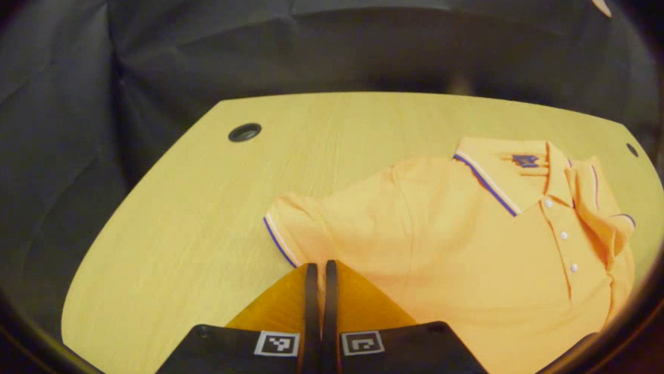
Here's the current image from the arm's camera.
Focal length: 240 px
Which sits in front relative to the camera, the wooden bench @ (x=178, y=221) or the orange shirt @ (x=463, y=251)?
Answer: The orange shirt
Which sits in front relative to the camera, point (x=283, y=117) or point (x=420, y=294)?
Answer: Point (x=420, y=294)
Which sits in front relative to the camera, point (x=413, y=70) or point (x=283, y=186)?
Answer: Point (x=283, y=186)
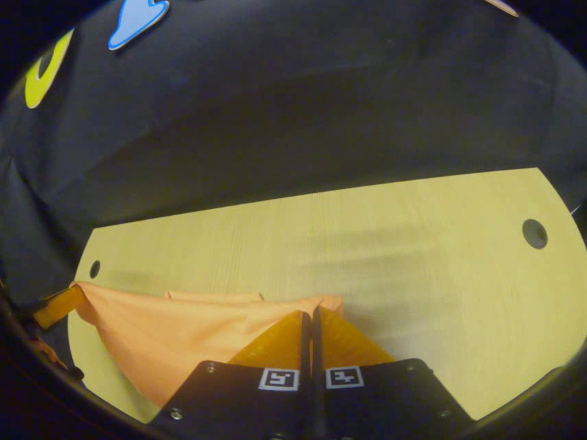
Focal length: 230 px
Which sits in front relative to the camera, the table @ (x=418, y=271) or point (x=129, y=264)?
Answer: The table @ (x=418, y=271)
Which sits in front relative to the camera, point (x=262, y=267) or point (x=332, y=344)?
Answer: Point (x=332, y=344)
Which sits in front relative to the camera, point (x=351, y=192) or point (x=474, y=318)?
Answer: Point (x=474, y=318)
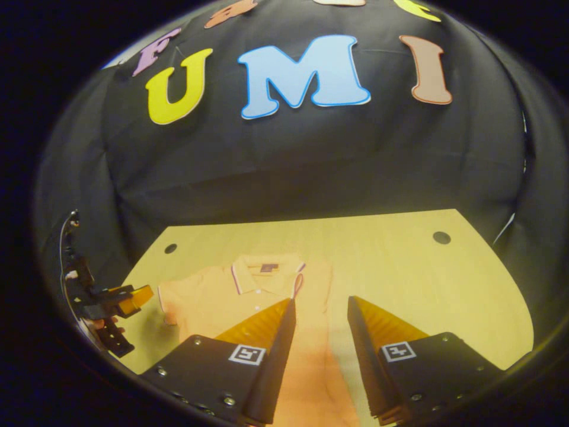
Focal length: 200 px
Which sits in front relative to the camera, point (x=245, y=313) or point (x=333, y=232)?
Answer: Point (x=245, y=313)
Which sits in front relative to the camera, the orange polo shirt @ (x=217, y=296) or point (x=393, y=193)?
Answer: The orange polo shirt @ (x=217, y=296)
